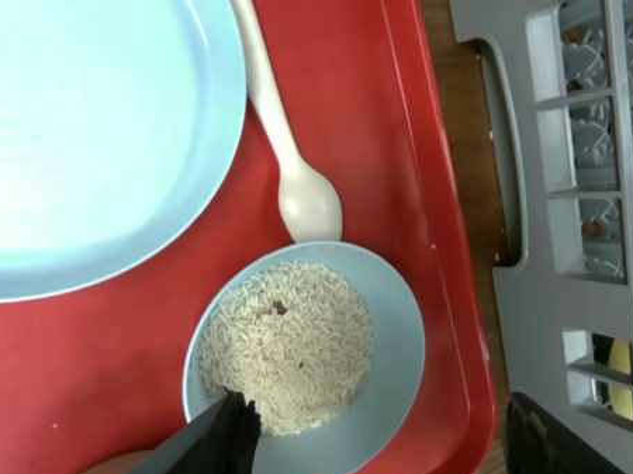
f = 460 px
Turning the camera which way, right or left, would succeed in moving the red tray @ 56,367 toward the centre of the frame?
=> left
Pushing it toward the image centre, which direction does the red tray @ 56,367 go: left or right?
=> right
